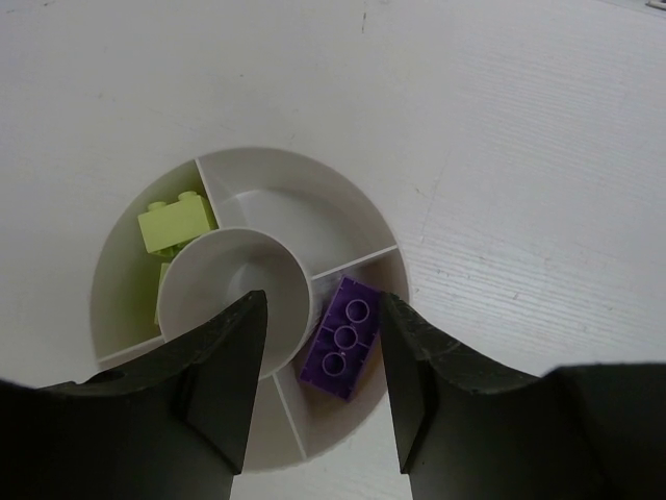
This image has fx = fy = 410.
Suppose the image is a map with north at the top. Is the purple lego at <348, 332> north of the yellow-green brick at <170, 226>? No
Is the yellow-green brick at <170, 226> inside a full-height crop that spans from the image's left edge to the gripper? Yes
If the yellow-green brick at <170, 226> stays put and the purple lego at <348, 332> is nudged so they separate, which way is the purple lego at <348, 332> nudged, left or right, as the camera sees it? Right
